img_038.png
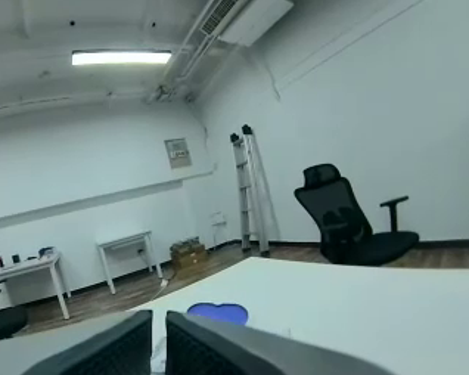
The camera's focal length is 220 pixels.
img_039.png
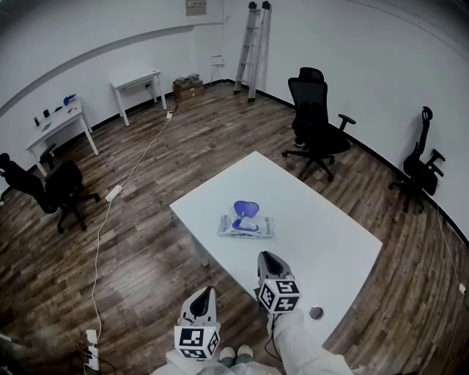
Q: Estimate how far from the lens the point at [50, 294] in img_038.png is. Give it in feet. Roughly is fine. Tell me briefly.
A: 7 ft, roughly.
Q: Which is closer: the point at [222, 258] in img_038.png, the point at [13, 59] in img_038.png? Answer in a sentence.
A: The point at [13, 59] in img_038.png sits closer.
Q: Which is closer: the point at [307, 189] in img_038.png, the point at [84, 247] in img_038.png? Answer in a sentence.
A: The point at [307, 189] in img_038.png is nearer the lens.
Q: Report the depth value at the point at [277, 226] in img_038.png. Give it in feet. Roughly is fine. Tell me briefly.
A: 11 ft from the camera.
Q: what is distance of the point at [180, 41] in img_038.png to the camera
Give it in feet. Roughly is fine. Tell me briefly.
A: 9 ft or so.
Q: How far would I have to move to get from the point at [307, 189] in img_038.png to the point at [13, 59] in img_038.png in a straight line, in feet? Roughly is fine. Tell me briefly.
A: Roughly 11 ft in a straight line.
